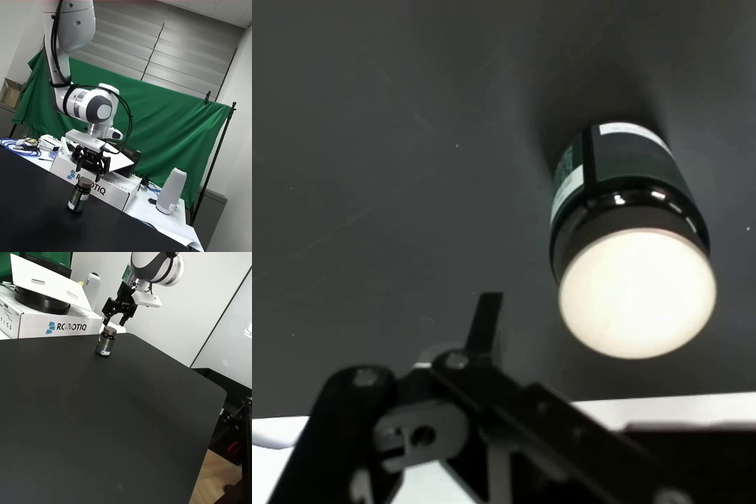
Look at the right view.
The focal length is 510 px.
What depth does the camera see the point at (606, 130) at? 244 millimeters.
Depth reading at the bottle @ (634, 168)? 197 millimeters.
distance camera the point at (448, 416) 111 millimeters.
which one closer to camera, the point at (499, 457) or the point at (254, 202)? The point at (499, 457).
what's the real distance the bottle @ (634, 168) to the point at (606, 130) 53 millimeters.
